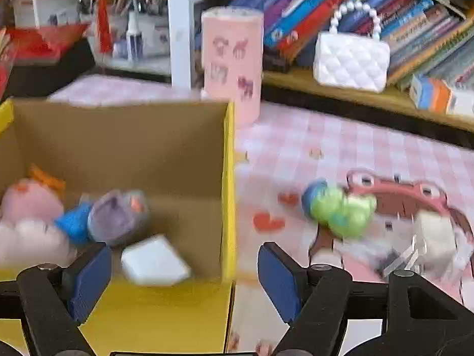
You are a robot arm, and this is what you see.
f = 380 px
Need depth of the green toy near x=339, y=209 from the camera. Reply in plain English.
Measured from the camera, the green toy near x=339, y=209 is 337 millimetres away.
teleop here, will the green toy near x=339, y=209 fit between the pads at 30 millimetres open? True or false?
false
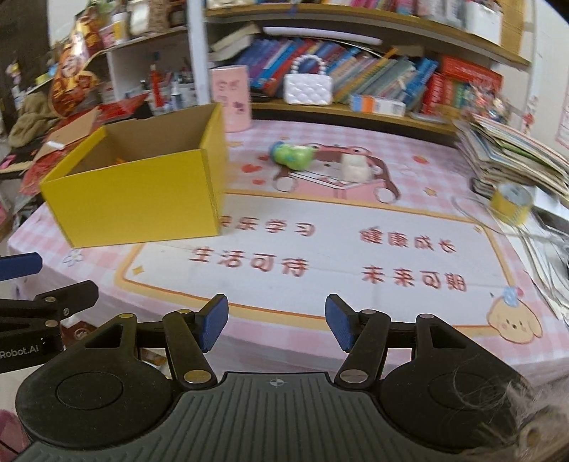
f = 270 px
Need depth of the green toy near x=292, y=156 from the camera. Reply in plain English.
Measured from the camera, the green toy near x=292, y=156 is 421 millimetres away.
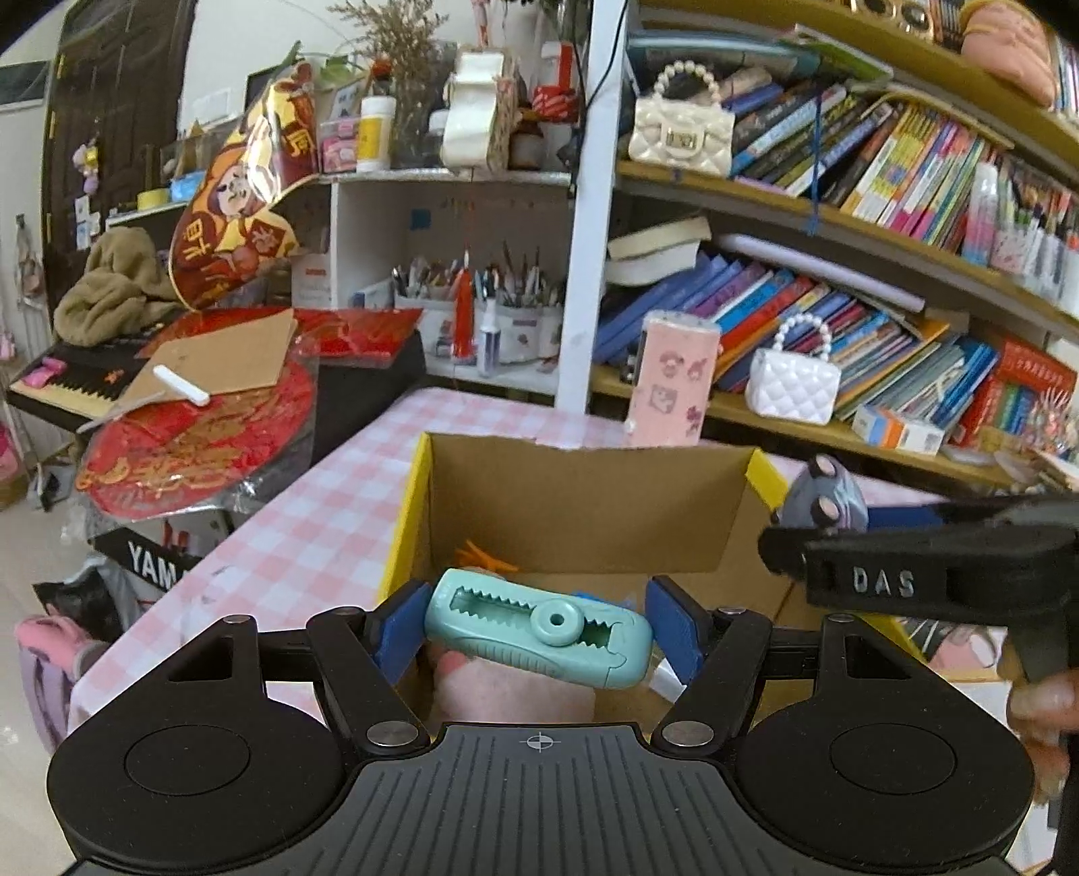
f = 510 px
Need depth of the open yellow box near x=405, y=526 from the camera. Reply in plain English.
Measured from the camera, the open yellow box near x=405, y=526 is 232 millimetres away.
